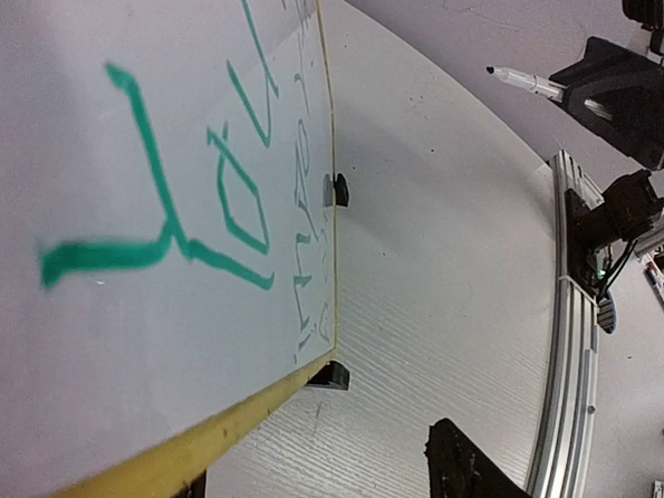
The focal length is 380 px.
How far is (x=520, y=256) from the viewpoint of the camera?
0.442 meters

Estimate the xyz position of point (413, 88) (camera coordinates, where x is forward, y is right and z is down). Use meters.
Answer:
(0.499, 0.117, -0.226)

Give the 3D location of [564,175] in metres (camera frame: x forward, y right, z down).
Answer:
(0.588, 0.418, -0.129)

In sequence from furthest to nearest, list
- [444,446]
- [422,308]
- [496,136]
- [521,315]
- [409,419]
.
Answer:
[496,136]
[521,315]
[422,308]
[409,419]
[444,446]

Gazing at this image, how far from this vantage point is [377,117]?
16.81 inches

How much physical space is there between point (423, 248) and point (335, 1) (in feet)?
1.468

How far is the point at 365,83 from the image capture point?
0.451 metres

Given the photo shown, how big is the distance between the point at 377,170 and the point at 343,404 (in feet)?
0.766

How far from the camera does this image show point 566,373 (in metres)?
0.380

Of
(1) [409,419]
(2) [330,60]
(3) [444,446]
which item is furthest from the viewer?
(2) [330,60]

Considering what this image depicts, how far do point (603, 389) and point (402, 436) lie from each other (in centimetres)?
35.4

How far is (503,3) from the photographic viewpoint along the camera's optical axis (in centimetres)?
47.6

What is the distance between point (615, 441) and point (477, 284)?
0.342 metres

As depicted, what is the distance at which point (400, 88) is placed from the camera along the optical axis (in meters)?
0.482

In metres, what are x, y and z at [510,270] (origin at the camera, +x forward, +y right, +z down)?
(0.420, 0.213, 0.026)

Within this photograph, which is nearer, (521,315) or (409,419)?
(409,419)

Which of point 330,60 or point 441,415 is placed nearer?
point 441,415

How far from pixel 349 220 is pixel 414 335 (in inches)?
4.59

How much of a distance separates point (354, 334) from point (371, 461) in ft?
0.331

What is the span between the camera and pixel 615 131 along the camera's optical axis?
18.8cm

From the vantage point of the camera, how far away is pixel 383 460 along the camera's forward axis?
0.256m

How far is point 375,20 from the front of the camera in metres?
0.577

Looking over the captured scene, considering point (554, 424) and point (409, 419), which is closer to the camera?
point (409, 419)
